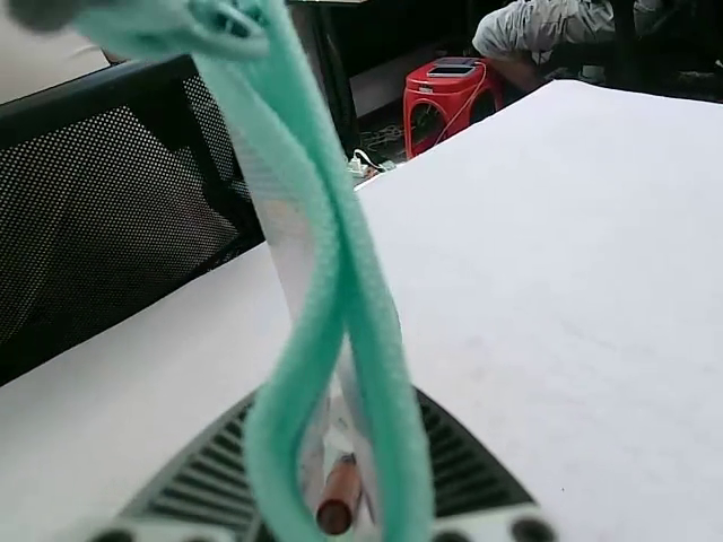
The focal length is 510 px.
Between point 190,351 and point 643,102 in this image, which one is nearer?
point 190,351

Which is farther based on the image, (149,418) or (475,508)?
(149,418)

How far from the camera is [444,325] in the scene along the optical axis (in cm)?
35.9

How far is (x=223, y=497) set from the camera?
84 mm

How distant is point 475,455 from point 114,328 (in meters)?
0.418

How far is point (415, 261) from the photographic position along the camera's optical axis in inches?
16.64

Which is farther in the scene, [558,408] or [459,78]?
[459,78]

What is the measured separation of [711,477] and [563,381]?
8.5 cm

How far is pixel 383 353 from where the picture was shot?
0.094m

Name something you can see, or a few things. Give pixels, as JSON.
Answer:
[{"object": "small copper-coloured cylinder", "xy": [337, 506]}]

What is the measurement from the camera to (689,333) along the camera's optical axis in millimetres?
319

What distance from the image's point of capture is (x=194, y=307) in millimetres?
438

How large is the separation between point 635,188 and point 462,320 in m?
0.218

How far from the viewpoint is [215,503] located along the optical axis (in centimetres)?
8.2

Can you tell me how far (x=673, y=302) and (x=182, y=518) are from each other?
0.353 m

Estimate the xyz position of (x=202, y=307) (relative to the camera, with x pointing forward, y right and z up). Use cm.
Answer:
(43.6, -13.6, -3.2)

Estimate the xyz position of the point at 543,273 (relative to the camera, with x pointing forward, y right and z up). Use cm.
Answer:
(38.3, 13.6, -0.3)

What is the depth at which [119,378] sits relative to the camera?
39.0 cm
